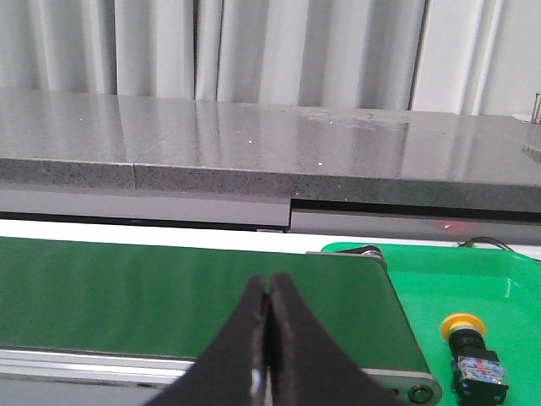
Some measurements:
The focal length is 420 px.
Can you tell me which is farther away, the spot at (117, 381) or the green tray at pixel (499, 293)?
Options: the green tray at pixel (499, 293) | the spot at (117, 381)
the green tray at pixel (499, 293)
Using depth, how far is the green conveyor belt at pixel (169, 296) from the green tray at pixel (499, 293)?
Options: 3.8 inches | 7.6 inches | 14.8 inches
14.8 inches
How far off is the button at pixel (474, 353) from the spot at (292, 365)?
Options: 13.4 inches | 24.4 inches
13.4 inches
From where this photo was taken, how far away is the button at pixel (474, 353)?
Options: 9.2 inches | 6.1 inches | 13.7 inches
13.7 inches
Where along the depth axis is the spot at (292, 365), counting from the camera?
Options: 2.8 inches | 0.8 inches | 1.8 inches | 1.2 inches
2.8 inches
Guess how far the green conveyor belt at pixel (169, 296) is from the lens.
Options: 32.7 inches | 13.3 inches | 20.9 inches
13.3 inches
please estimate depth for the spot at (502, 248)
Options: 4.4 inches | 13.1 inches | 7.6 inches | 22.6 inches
22.6 inches
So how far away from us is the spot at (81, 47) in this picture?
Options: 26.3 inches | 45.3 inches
45.3 inches
